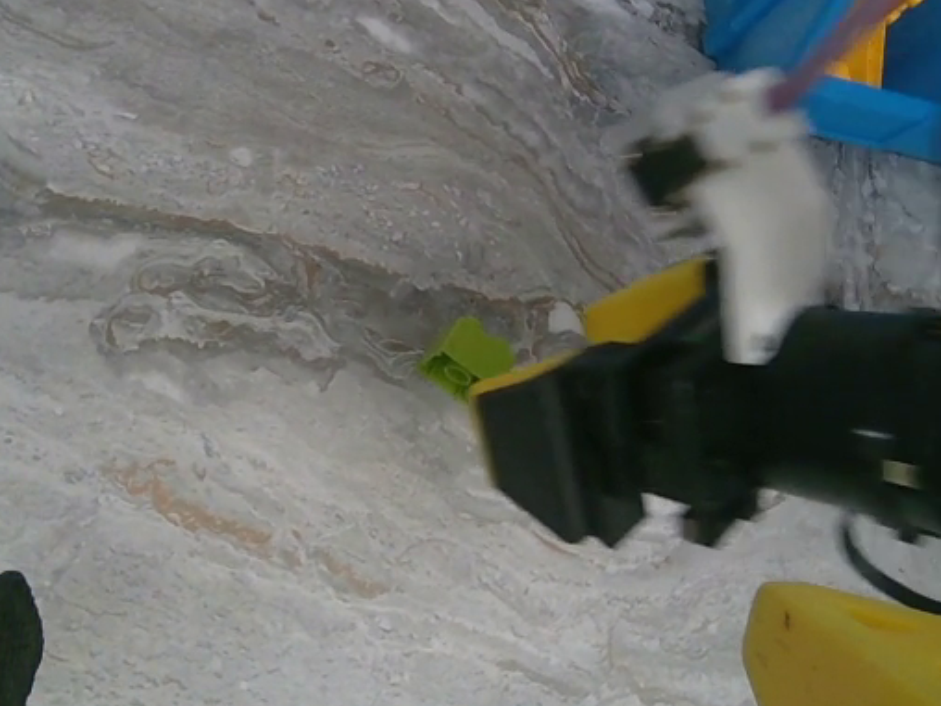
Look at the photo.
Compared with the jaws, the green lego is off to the right.
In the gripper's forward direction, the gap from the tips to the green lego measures two hundred sixteen millimetres.
